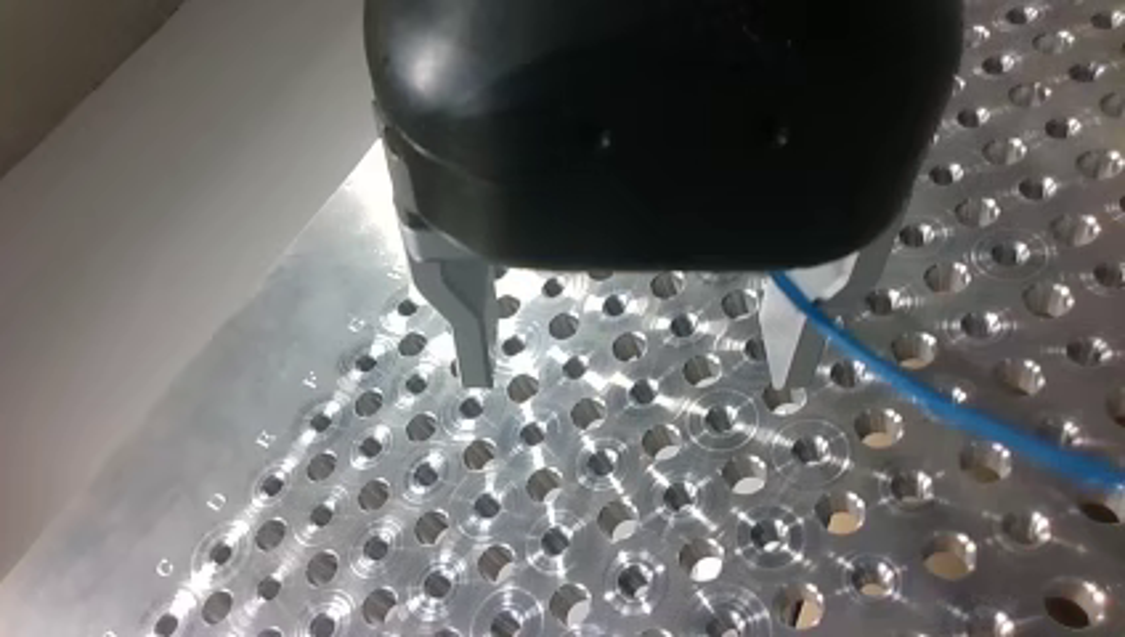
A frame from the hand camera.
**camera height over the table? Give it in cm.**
15.6 centimetres

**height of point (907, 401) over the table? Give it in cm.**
0.0 centimetres

